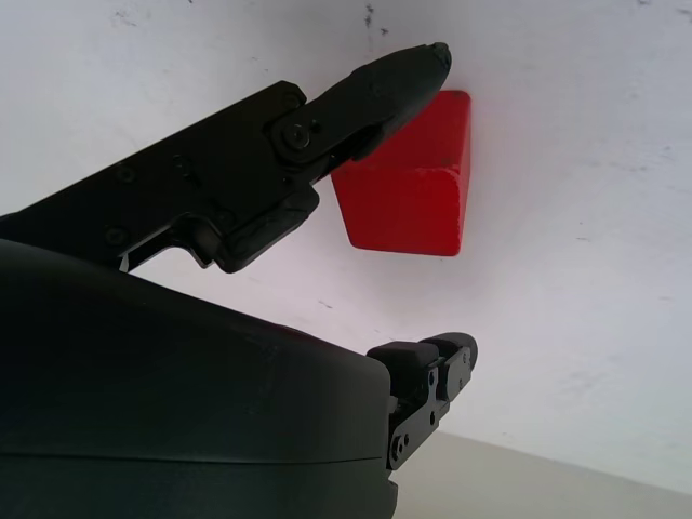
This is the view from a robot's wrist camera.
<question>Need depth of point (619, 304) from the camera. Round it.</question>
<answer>Around 0.25m</answer>
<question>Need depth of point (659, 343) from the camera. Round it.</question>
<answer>Around 0.27m</answer>
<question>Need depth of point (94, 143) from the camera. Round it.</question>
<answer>Around 0.25m</answer>
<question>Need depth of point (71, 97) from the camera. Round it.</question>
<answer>Around 0.22m</answer>
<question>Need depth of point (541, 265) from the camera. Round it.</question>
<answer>Around 0.24m</answer>
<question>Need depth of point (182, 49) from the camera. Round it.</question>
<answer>Around 0.18m</answer>
